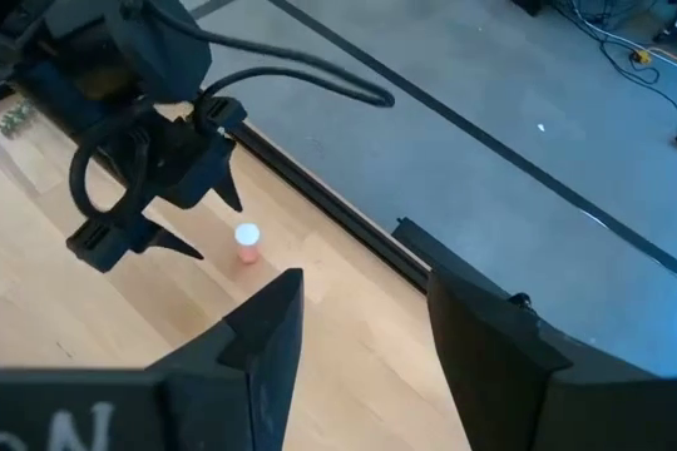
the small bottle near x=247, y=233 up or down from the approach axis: Down.
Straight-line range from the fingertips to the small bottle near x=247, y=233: 35 cm.
